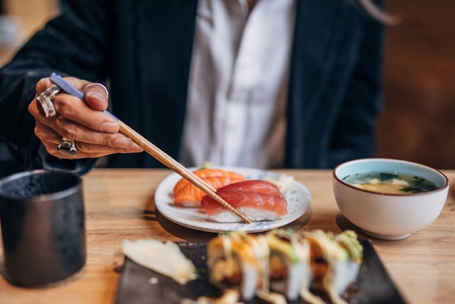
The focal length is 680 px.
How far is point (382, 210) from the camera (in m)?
0.608
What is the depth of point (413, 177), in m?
0.668
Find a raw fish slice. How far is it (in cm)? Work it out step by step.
Pixel: (245, 206)
Edge pixels: (202, 205), (286, 206)
Span in pixels = sqrt((286 - 202)**2 + (206 - 205)**2) = 84 px
Real span ~ 8.0 cm
Depth = focal length * real span / span in pixels = 680 * 8.0 / 84 = 64.8 cm
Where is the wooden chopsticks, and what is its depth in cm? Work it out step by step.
Pixel: (153, 151)
Edge pixels: (52, 74), (250, 222)
Span in pixels = sqrt((250 - 52)**2 + (222 - 74)**2) = 247 px
Real span ~ 22.7 cm
Depth = focal length * real span / span in pixels = 680 * 22.7 / 247 = 62.5 cm
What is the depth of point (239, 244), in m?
0.542
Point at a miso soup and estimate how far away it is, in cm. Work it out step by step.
Pixel: (390, 183)
Edge pixels: (343, 179), (437, 187)
Span in pixels = sqrt((437 - 343)**2 + (187 - 179)**2) = 94 px
Real span ~ 9.2 cm
Depth = focal length * real span / span in pixels = 680 * 9.2 / 94 = 66.6 cm
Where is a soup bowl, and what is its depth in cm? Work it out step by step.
Pixel: (389, 205)
Edge pixels: (333, 192), (444, 203)
Span in pixels = sqrt((444 - 333)**2 + (203 - 192)**2) = 112 px
Real span ~ 10.1 cm
Depth = focal length * real span / span in pixels = 680 * 10.1 / 112 = 61.3 cm
